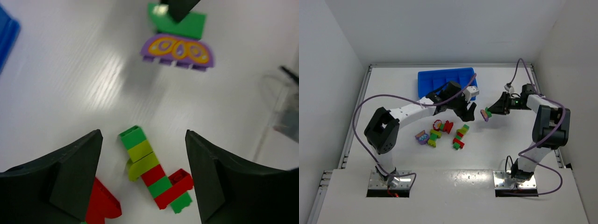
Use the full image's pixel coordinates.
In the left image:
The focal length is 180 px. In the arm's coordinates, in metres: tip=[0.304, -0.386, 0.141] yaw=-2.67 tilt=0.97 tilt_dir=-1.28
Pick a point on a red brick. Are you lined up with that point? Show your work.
Red brick: pixel (100, 205)
Going straight down, the gripper lands at: (126, 131)
Gap right in the picture: about -0.033 m
Gap up in the picture: about -0.094 m
Picture right, in the arm's axes = (cos(yaw), sin(yaw)) = (cos(-2.67), sin(-2.67)) = (-0.891, -0.454)
Picture up, in the arm's axes = (-sin(yaw), cos(yaw)) = (0.454, -0.891)
Move = gap right * picture right + gap up * picture up = -0.033 * (-0.891, -0.454) + (-0.094) * (0.454, -0.891) = (-0.013, 0.099) m
Target = tip + move = (0.304, -0.386) + (-0.013, 0.099) = (0.291, -0.287) m
Length of the move = sqrt((-0.013)^2 + 0.099^2) = 0.100 m
Lined up (within 0.02 m)? 0.100 >= 0.02, so no
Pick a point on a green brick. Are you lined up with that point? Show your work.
Green brick: pixel (180, 24)
Going straight down, the gripper lands at: (126, 131)
Gap right in the picture: about 0.025 m
Gap up in the picture: about 0.085 m
Picture right, in the arm's axes = (cos(yaw), sin(yaw)) = (cos(-2.67), sin(-2.67)) = (-0.891, -0.454)
Picture up, in the arm's axes = (-sin(yaw), cos(yaw)) = (0.454, -0.891)
Move = gap right * picture right + gap up * picture up = 0.025 * (-0.891, -0.454) + 0.085 * (0.454, -0.891) = (0.016, -0.087) m
Target = tip + move = (0.304, -0.386) + (0.016, -0.087) = (0.320, -0.473) m
Length of the move = sqrt(0.016^2 + (-0.087)^2) = 0.088 m
Lined up (within 0.02 m)? 0.088 >= 0.02, so no
